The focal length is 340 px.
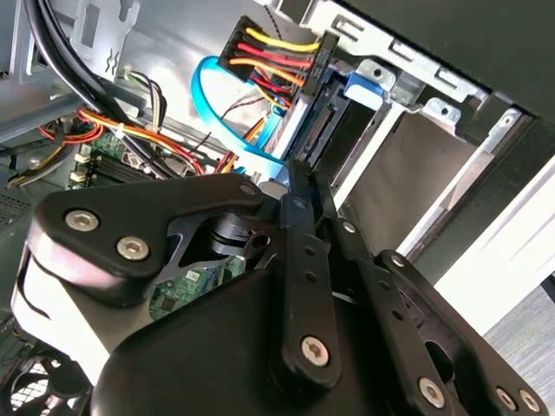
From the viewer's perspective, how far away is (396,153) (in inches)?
10.86

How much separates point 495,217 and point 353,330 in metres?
0.118

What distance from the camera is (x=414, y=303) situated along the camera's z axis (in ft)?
0.334

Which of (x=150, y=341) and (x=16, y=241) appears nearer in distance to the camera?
(x=150, y=341)

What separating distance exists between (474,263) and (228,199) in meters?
0.379

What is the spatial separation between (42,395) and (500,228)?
0.483 meters

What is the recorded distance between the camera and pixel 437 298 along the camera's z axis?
10.3 centimetres

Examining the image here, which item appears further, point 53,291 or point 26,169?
point 26,169

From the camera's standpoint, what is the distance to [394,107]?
15.6 cm

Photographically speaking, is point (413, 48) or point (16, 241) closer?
point (413, 48)

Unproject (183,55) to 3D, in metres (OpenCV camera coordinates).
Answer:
(-0.080, -0.128, 0.292)

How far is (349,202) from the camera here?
1.089 feet

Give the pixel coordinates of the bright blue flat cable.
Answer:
[208, 111]

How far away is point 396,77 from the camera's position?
150mm

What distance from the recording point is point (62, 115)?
253 millimetres

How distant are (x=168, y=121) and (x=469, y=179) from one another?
25.9 centimetres

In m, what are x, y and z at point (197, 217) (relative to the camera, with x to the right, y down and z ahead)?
(-0.022, 0.003, 0.095)

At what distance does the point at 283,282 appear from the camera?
8.0 cm
